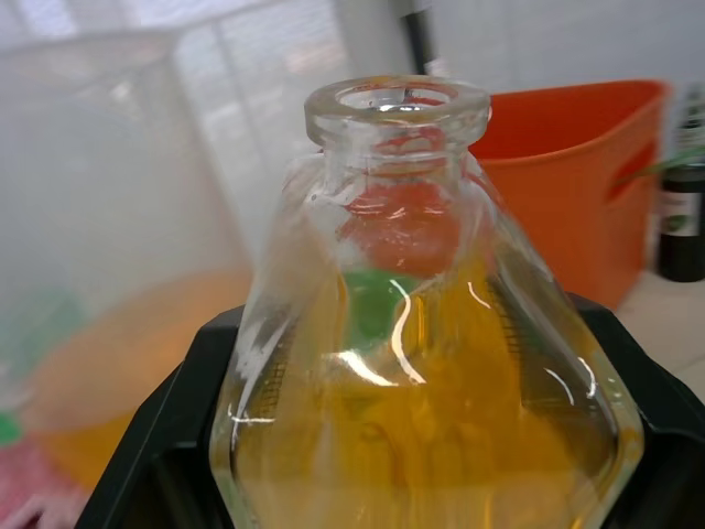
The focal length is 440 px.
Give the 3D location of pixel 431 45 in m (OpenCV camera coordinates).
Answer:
(0.122, -0.327, 0.644)

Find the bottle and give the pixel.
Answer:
[424,363]

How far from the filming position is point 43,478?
0.825 feet

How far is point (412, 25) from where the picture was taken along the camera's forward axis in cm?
60.6

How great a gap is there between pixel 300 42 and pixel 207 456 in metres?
0.649

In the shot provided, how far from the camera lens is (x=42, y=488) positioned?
0.252 metres

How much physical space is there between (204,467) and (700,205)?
0.367m

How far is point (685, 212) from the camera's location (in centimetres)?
30.6

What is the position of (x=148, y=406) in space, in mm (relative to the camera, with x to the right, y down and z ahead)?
(-29, 20, 62)

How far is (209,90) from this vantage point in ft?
1.966

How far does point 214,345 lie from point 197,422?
0.50 inches

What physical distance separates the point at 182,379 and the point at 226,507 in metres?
0.019

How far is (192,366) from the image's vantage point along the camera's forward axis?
6.6cm

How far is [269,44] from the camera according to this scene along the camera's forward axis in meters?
0.600

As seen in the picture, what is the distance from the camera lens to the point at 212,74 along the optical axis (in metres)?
0.593
